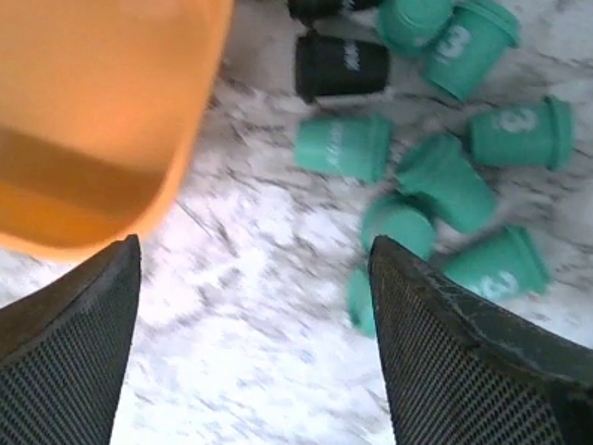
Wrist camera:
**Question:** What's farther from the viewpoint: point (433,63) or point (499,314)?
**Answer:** Point (433,63).

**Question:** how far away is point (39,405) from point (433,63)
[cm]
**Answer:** Approximately 24.1 cm.

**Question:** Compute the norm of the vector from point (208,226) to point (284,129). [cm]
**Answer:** Approximately 6.4 cm.

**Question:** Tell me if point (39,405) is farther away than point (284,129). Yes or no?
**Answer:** No.

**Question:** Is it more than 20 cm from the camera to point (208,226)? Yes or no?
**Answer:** Yes.

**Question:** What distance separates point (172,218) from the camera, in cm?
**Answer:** Approximately 30.3 cm.

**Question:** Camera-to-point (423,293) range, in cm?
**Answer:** Approximately 10.5 cm.

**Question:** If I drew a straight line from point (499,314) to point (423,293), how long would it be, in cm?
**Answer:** Approximately 1.4 cm.

